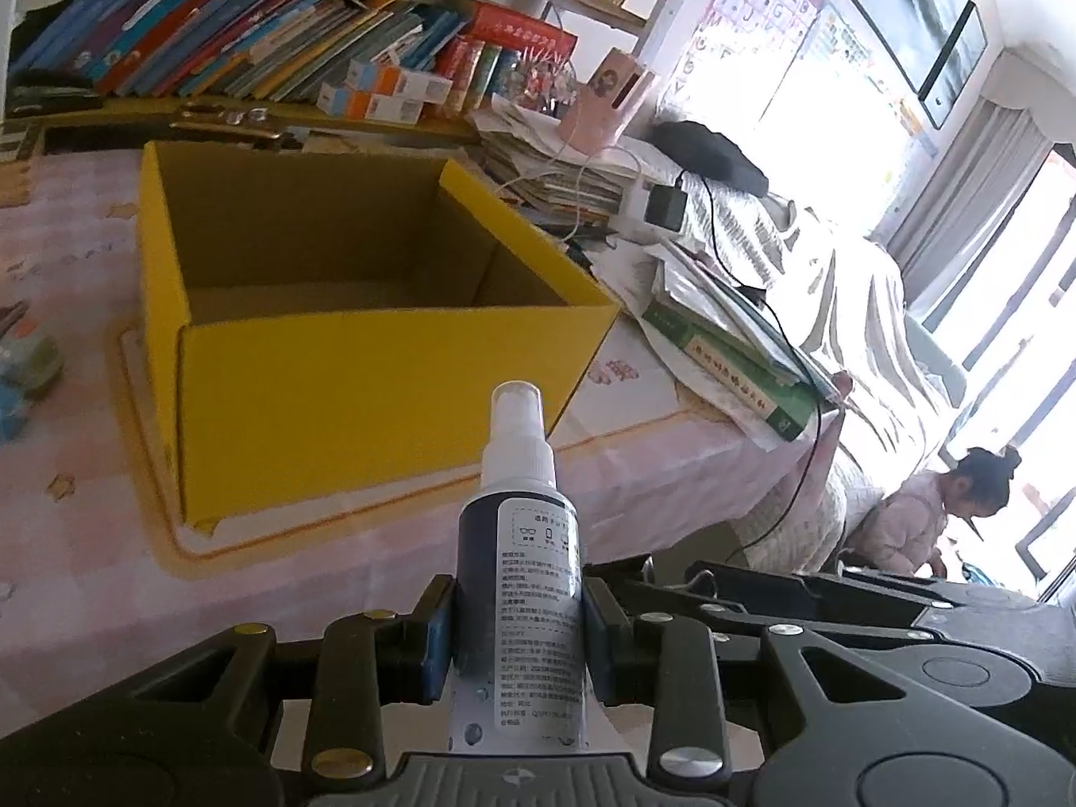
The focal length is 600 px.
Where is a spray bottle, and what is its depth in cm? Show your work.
Pixel: (520, 558)
Endpoints: (456, 568), (580, 568)
Size in pixels = 580 - 456 = 124 px
Real size ≈ 3.0 cm
Depth = focal length · real size / size in pixels = 600 · 3.0 / 124 = 14.5 cm
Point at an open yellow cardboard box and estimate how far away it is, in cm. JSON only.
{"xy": [372, 368], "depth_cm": 25.5}
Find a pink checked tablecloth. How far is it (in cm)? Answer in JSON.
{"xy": [22, 558], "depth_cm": 20.2}
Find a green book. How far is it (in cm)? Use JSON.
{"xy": [737, 384], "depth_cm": 57.6}
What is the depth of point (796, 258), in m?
1.705
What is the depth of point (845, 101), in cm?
168.8
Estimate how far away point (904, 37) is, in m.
1.549
